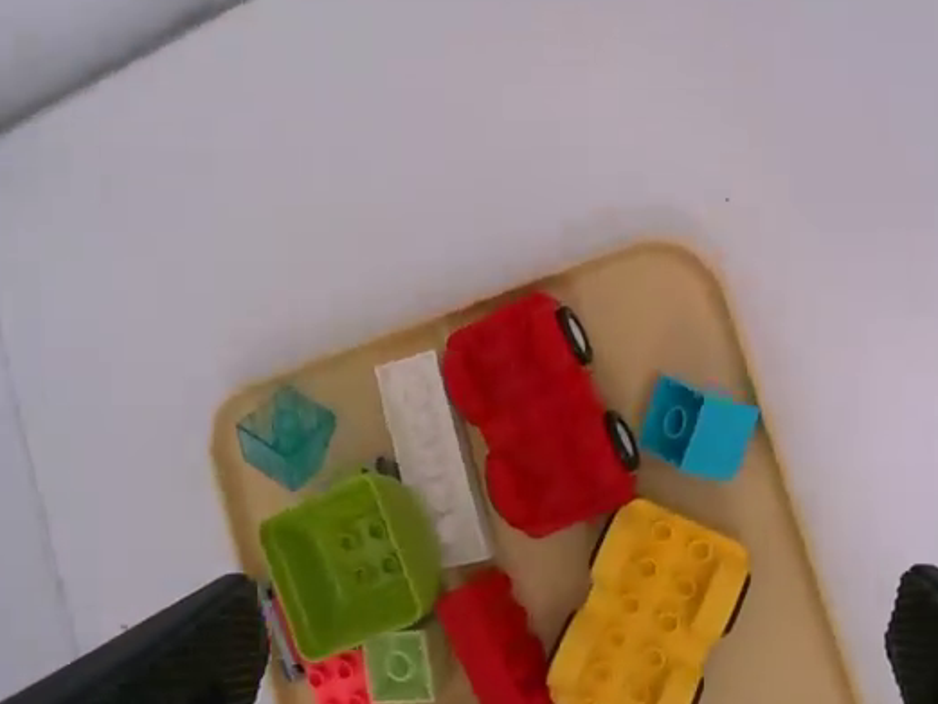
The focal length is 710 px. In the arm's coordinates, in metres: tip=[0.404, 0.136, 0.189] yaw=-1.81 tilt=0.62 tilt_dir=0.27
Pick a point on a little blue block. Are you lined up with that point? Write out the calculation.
Little blue block: at (697, 429)
Spot straight below the gripper: (741, 473)
Offset right in the picture ~ -0.014 m
Offset up in the picture ~ 0.018 m
Picture right, in the arm's axes = (cos(yaw), sin(yaw)) = (cos(-1.81), sin(-1.81)) = (-0.237, -0.972)
Picture up, in the arm's axes = (-sin(yaw), cos(yaw)) = (0.972, -0.237)
Move = offset right * picture right + offset up * picture up = -0.014 * (-0.237, -0.972) + 0.018 * (0.972, -0.237) = (0.021, 0.009) m
Target = tip + move = (0.404, 0.136) + (0.021, 0.009) = (0.425, 0.145) m
Length of the move = sqrt(0.021**2 + 0.009**2) = 0.023 m
Lined up (within 0.02 m)? 0.023 >= 0.02, so no
